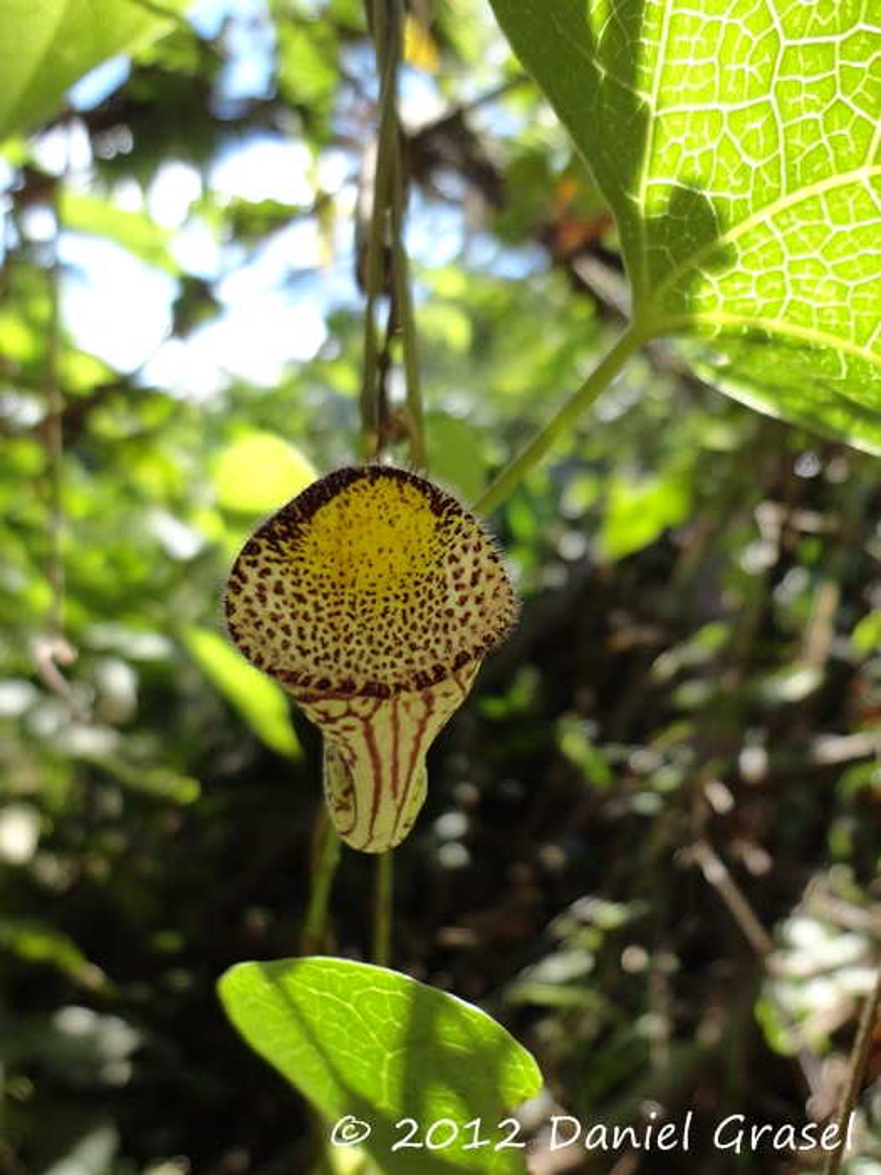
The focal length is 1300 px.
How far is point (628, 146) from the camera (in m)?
0.151
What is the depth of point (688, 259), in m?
0.158
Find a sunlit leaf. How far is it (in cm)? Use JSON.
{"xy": [385, 1056], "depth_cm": 14.9}
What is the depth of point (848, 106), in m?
0.142
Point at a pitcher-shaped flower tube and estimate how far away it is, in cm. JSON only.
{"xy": [371, 630], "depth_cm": 14.8}
